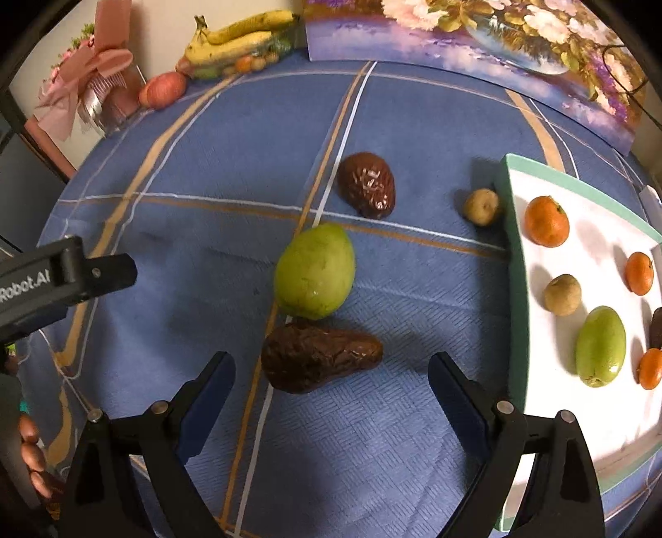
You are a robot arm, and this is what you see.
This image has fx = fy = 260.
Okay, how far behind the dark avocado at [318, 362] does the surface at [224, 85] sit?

17 cm.

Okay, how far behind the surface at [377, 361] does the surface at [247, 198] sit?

6 cm.

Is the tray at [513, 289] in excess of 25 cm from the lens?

Nope.

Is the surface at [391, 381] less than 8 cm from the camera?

Nope.

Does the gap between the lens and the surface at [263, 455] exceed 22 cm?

Nope.

